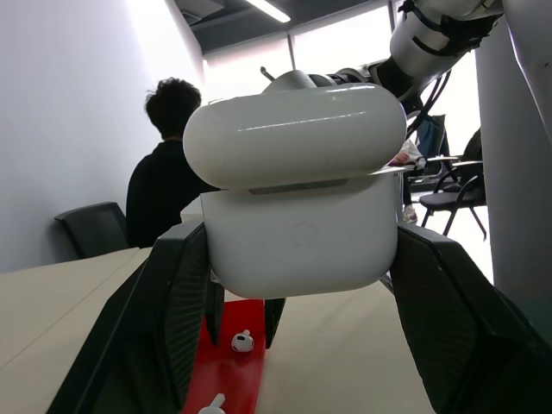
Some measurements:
Tell me the distance from the camera to the spot at x=186, y=358. Answer in cm.
The camera is 7.1 cm from the spot at x=186, y=358.
How far does the camera sit from the spot at x=166, y=237, in cm?
Roughly 8.0 cm.
Could you work out the distance between the spot at x=351, y=73 and the spot at x=357, y=185, in cm?
Best guess: 30.4 cm.
How far from the camera would you say the spot at x=291, y=243 is, in cm?
I'd estimate 8.5 cm.
how far the spot at x=231, y=365 from the spot at x=166, y=237
Answer in cm.
roughly 24.5 cm
